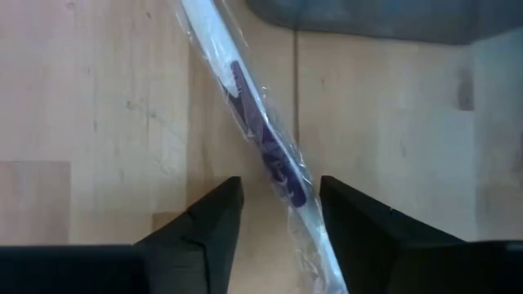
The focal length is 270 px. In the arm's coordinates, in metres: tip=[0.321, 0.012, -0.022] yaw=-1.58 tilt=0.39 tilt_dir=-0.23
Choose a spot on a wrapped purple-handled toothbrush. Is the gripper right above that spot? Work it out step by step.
Wrapped purple-handled toothbrush: pixel (265, 155)
Going straight down, the gripper lands at: (286, 190)
Offset right in the image ≈ -0.010 m
Offset up in the image ≈ 0.015 m
Image right, in the arm's axes = (cos(yaw), sin(yaw)) = (cos(-1.58), sin(-1.58)) = (-0.009, -1.000)
Image up, in the arm's axes = (-sin(yaw), cos(yaw)) = (1.000, -0.009)
Move = offset right × image right + offset up × image up = -0.010 × (-0.009, -1.000) + 0.015 × (1.000, -0.009) = (0.015, 0.010) m
Goal = tip + move = (0.321, 0.012) + (0.015, 0.010) = (0.336, 0.022) m
Length of the move = √(0.015² + 0.010²) = 0.018 m
Lined up (within 0.02 m)? 0.018 < 0.02, so yes
